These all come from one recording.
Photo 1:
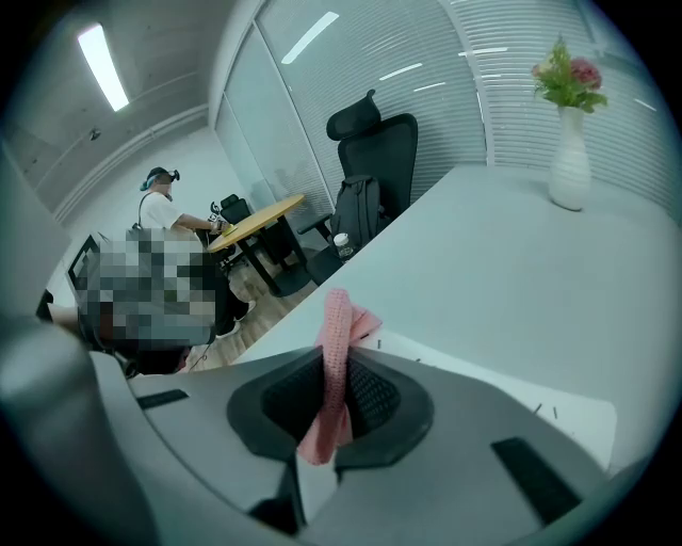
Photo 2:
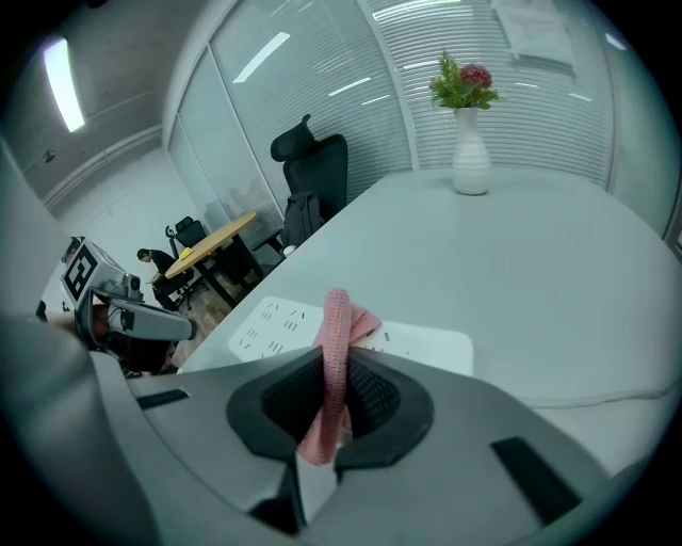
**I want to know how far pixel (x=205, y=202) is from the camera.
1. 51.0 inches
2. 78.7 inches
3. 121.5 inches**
2

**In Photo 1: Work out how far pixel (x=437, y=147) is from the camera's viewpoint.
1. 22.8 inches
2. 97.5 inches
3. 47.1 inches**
1

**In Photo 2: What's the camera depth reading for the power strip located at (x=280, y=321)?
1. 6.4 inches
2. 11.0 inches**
1

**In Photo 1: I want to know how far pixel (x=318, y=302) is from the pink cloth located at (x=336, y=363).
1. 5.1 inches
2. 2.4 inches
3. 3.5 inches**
1

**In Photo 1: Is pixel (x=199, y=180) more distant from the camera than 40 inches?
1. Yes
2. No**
1

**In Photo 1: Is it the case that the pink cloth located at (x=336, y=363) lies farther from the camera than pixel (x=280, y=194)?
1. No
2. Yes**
1

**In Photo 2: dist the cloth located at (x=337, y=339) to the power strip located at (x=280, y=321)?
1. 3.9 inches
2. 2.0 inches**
1

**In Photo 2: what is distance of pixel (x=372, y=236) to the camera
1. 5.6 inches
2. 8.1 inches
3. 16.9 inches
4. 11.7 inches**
4

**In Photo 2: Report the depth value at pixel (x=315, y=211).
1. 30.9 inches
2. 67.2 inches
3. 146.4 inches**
1

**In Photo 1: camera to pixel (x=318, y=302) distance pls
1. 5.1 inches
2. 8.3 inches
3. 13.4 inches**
2

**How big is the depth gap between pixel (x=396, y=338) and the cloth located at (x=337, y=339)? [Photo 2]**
1.0 inches

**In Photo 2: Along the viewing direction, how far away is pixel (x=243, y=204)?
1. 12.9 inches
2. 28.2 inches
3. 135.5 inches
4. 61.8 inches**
4

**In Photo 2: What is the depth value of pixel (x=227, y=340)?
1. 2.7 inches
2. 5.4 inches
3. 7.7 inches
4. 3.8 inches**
3

